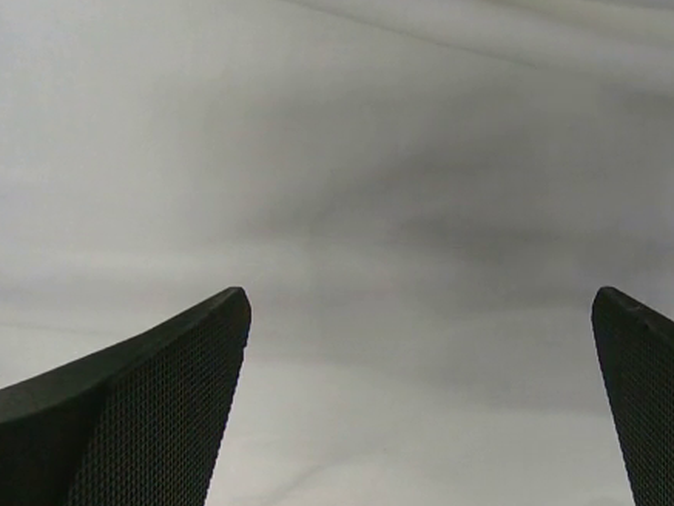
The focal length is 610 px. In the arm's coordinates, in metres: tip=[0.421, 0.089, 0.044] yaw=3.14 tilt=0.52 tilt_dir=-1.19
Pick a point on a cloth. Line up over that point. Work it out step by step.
Cloth: pixel (415, 94)
Going straight down, the gripper lands at: (442, 250)
Error right in the picture: about -0.007 m
Error up in the picture: about 0.046 m
Picture right, in the arm's axes = (cos(yaw), sin(yaw)) = (cos(3.14), sin(3.14)) = (-1.000, 0.002)
Picture up, in the arm's axes = (-sin(yaw), cos(yaw)) = (-0.002, -1.000)
Move = error right * picture right + error up * picture up = -0.007 * (-1.000, 0.002) + 0.046 * (-0.002, -1.000) = (0.007, -0.046) m
Goal = tip + move = (0.421, 0.089) + (0.007, -0.046) = (0.428, 0.043) m
Distance to move = sqrt(0.007^2 + (-0.046)^2) = 0.047 m
Lined up before moving (within 0.02 m)? 0.047 >= 0.02, so no
